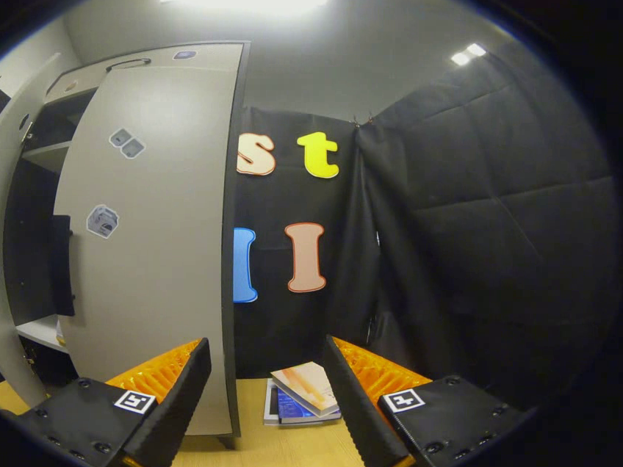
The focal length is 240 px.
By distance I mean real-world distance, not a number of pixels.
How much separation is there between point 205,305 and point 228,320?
37 millimetres

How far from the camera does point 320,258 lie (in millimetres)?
994

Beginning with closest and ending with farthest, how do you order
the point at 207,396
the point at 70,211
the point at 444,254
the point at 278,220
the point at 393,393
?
the point at 393,393
the point at 70,211
the point at 207,396
the point at 444,254
the point at 278,220

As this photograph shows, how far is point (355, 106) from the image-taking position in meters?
1.146

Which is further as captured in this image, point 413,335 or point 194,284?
point 413,335

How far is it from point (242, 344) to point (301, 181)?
2.689 ft

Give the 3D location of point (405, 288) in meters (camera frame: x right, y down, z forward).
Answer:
(0.370, 0.229, 0.830)

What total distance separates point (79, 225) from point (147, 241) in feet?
0.320

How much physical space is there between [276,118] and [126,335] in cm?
113.4

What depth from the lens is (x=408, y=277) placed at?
0.821m

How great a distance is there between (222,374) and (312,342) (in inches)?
30.97

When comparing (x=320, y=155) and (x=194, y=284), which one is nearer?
(x=194, y=284)

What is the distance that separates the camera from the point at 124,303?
20.0 cm

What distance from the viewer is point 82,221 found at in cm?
17.8

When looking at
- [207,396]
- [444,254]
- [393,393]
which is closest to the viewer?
[393,393]

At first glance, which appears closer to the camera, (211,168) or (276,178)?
(211,168)

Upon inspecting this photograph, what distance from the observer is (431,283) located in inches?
28.13

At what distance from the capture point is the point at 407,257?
2.736 ft

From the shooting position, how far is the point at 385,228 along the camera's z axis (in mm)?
949

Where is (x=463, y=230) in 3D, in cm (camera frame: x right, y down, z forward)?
(46.2, -1.6, 59.6)

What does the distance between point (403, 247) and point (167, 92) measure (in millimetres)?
879

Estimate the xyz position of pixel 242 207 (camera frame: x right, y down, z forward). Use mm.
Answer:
(-267, -118, 891)

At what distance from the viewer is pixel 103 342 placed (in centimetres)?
17.3
